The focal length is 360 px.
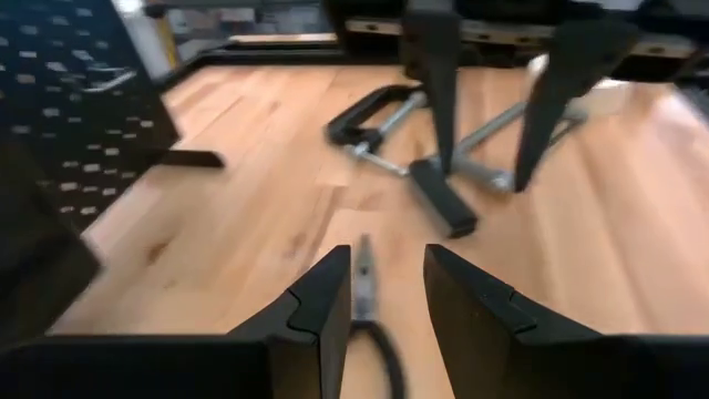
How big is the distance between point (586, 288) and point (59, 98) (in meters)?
0.413

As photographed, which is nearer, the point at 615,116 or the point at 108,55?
the point at 108,55

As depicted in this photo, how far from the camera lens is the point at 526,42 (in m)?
0.180

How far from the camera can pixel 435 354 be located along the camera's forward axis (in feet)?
0.710

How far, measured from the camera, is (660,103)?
428mm

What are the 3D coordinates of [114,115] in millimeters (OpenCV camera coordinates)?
(-221, -80, 324)

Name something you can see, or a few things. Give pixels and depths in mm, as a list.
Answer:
- worktop [245,211]: 334 mm
- pliers [366,290]: 250 mm

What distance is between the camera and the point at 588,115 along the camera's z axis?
0.413 metres

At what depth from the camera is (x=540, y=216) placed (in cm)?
29.9

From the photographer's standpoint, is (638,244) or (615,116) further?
(615,116)

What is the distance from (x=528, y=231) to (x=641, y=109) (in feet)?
0.900

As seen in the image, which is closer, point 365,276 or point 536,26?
point 536,26

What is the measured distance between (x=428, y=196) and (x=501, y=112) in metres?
0.207

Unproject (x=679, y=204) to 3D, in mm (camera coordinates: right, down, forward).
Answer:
(269, 1, 297)

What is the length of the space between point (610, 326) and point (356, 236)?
0.601ft

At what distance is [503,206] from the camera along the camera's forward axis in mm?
312

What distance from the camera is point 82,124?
11.58 inches

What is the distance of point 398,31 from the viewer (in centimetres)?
19.5
